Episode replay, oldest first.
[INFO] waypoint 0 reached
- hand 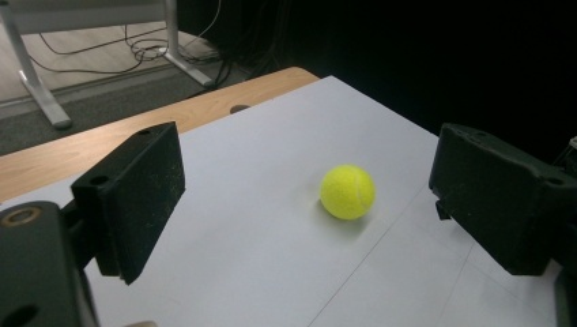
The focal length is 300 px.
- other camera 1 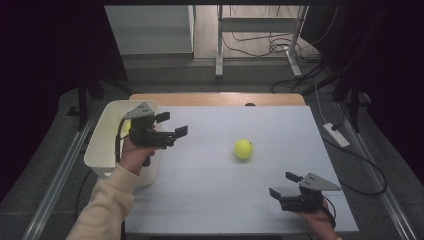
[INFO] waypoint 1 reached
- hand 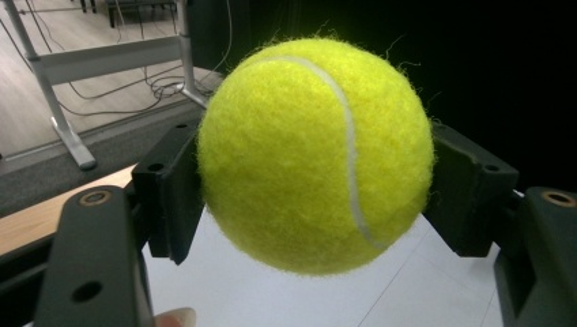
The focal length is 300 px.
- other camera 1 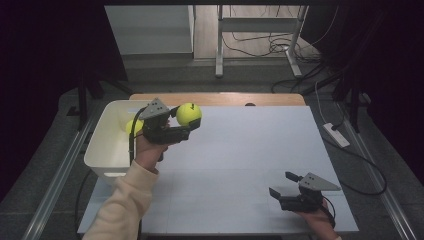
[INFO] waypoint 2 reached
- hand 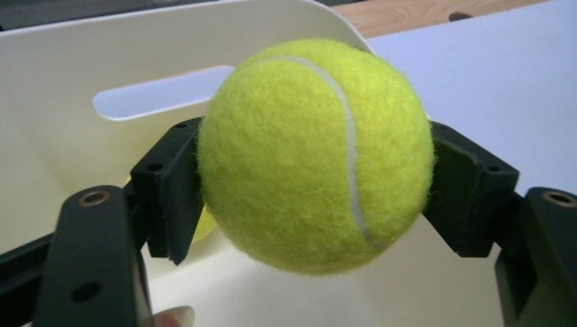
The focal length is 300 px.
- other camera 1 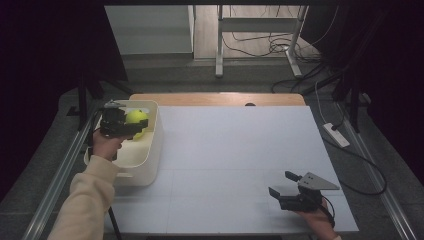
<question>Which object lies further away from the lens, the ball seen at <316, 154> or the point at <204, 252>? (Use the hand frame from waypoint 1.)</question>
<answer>the point at <204, 252></answer>
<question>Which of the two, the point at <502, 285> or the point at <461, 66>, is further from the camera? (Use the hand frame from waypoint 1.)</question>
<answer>the point at <461, 66></answer>
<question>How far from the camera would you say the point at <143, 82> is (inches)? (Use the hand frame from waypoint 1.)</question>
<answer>84.1 inches</answer>
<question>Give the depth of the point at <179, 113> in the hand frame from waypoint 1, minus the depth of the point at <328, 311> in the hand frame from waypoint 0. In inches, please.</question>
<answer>61.6 inches</answer>
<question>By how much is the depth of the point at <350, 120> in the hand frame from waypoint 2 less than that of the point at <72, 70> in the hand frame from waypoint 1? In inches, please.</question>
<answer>53.7 inches</answer>
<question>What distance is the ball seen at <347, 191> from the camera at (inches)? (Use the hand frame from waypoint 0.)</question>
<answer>13.1 inches</answer>
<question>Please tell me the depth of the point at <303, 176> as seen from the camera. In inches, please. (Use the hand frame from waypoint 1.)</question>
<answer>2.9 inches</answer>
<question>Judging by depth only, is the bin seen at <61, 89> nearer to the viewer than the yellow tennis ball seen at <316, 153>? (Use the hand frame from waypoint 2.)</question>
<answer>no</answer>
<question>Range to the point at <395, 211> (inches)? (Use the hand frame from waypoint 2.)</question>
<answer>3.1 inches</answer>
